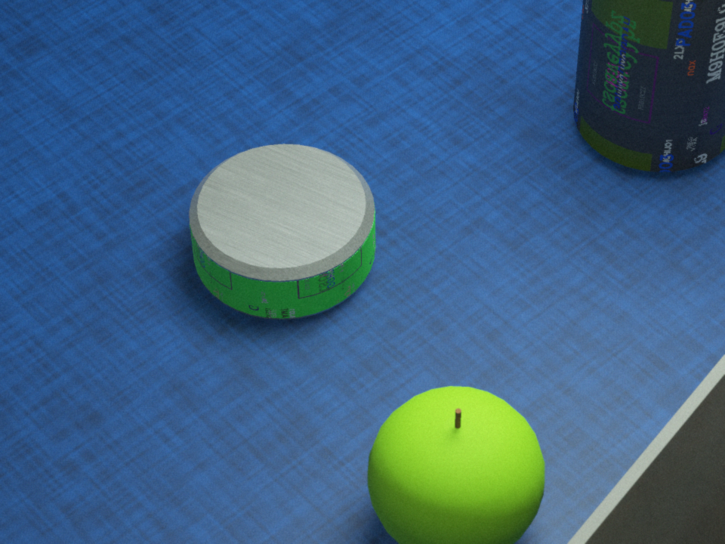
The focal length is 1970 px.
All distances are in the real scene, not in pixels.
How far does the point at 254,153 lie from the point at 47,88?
0.467ft

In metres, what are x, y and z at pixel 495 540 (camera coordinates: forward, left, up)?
(0.779, -0.052, -0.106)

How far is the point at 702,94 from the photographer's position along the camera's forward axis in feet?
2.996

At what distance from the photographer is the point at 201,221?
0.893 m

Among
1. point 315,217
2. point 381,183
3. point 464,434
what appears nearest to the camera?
point 464,434

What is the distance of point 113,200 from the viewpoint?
0.950 metres

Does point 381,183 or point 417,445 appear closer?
point 417,445

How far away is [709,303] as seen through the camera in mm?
902

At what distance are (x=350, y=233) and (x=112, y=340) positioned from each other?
118 mm

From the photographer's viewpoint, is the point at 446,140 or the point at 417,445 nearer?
the point at 417,445

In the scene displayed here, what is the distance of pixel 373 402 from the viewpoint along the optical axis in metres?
0.868

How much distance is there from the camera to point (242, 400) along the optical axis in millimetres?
870

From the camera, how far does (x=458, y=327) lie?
2.938 feet

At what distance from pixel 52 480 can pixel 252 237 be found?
140mm

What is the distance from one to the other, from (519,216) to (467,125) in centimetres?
6.5

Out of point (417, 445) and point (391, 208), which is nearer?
point (417, 445)

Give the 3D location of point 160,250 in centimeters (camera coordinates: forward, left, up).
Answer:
(92.9, 9.5, 1.0)

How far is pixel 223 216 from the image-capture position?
2.936 ft

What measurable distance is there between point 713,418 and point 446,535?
0.459 feet

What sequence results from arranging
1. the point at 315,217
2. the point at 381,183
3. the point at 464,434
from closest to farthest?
the point at 464,434, the point at 315,217, the point at 381,183

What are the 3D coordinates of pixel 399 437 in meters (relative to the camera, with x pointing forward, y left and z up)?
(0.781, -0.015, -0.066)

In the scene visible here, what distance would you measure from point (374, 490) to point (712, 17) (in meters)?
0.266

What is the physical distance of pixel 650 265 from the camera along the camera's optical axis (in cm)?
91.8
